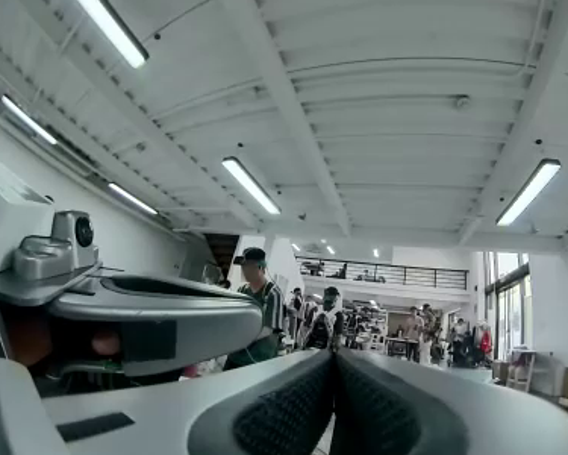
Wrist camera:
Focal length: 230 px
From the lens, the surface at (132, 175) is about 4.4 meters away.
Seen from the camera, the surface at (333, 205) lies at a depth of 3.4 meters.
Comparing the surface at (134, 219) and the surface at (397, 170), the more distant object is the surface at (134, 219).
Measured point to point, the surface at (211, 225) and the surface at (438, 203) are 4.7 meters apart.
